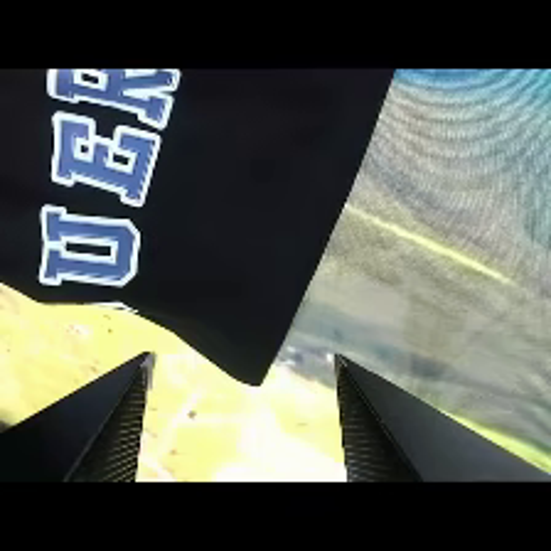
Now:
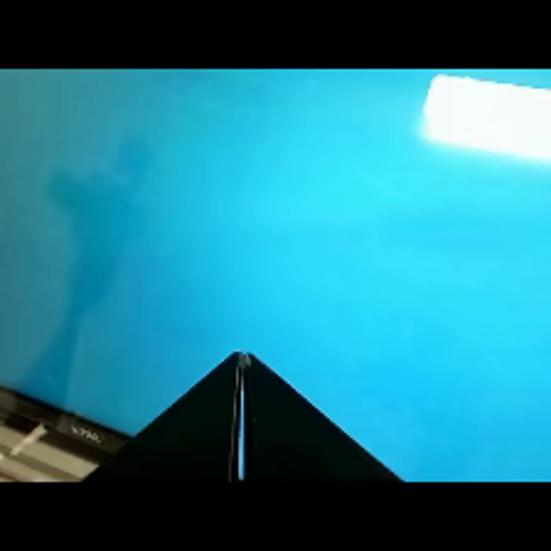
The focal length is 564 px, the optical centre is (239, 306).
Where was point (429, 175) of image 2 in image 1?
out of view
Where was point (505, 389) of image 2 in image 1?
out of view
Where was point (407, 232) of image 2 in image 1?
out of view
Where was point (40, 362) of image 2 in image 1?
out of view
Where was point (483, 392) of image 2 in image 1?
out of view
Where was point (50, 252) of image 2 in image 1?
out of view
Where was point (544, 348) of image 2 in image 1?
out of view
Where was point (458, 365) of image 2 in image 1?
out of view
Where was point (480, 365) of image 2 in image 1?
out of view
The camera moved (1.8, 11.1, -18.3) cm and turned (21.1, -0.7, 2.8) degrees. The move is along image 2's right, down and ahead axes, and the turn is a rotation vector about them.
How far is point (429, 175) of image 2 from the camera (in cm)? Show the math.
Same point in image 1: out of view, so can't triangulate
Estimated depth ~ 38.6 cm
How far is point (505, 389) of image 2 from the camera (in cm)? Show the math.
Same point in image 1: out of view, so can't triangulate
Estimated depth ~ 38.4 cm
